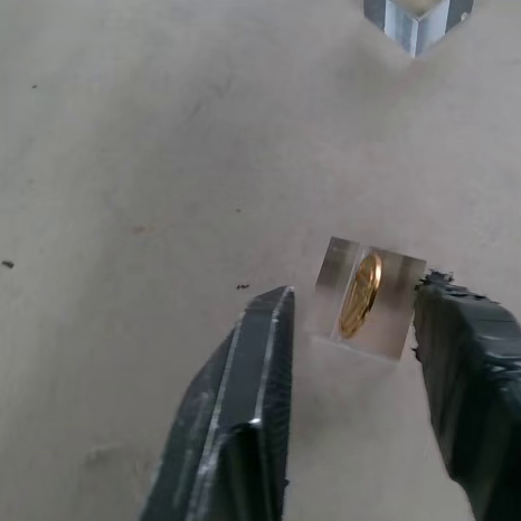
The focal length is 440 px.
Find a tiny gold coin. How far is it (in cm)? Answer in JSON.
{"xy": [363, 289], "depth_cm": 11.1}
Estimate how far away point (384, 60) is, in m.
0.16
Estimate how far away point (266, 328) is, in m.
0.08
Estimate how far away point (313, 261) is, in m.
0.14
